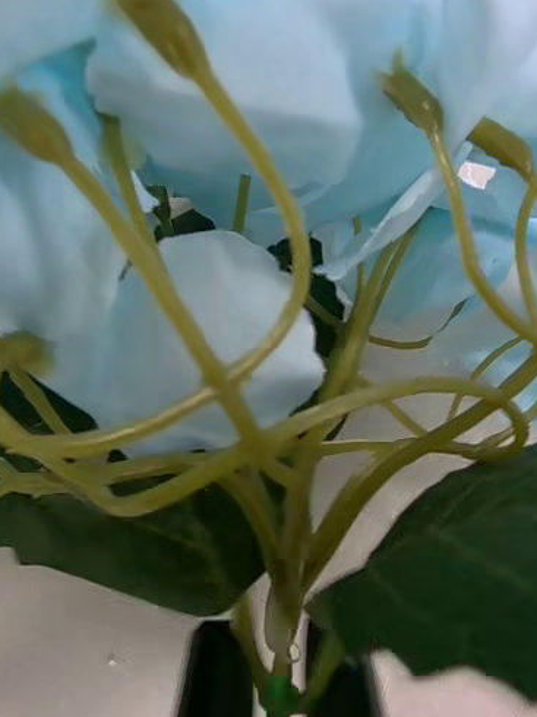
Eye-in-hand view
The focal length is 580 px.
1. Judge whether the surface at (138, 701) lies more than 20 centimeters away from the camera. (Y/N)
N
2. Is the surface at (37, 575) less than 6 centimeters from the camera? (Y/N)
N
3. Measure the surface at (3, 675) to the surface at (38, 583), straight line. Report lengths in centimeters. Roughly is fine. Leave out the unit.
2
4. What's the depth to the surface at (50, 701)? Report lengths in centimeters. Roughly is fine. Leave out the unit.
12
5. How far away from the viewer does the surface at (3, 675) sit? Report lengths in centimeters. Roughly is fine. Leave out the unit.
12
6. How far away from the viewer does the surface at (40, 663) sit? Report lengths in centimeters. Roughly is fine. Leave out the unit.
12
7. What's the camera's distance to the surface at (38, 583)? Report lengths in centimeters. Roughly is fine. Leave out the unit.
13
